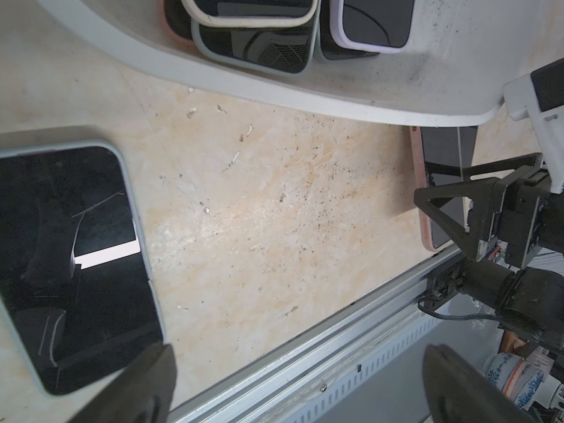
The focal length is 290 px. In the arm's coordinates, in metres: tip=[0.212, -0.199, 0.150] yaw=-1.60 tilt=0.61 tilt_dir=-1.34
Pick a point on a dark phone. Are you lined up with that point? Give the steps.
Dark phone: at (44, 208)
Where the gripper would land, going straight down: (181, 212)
Error right in the picture ≈ -0.069 m
Error up in the picture ≈ 0.021 m
Picture right, in the arm's axes = (cos(yaw), sin(yaw)) = (cos(-1.60), sin(-1.60)) = (-0.029, -1.000)
Picture up, in the arm's axes = (-sin(yaw), cos(yaw)) = (1.000, -0.029)
Move = error right · picture right + error up · picture up = -0.069 · (-0.029, -1.000) + 0.021 · (1.000, -0.029) = (0.023, 0.068) m
Target = tip + move = (0.212, -0.199) + (0.023, 0.068) = (0.235, -0.131) m
Length of the move = √(0.023² + 0.068²) = 0.072 m
Lined up (within 0.02 m)? 0.072 ≥ 0.02, so no
